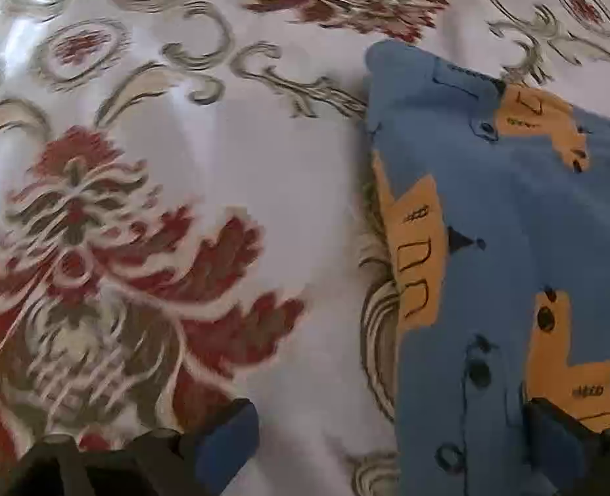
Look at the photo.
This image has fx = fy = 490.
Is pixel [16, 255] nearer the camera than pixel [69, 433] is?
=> No.
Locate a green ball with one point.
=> Not in frame.
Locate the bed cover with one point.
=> [75, 204]
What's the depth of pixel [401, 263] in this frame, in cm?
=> 16.8
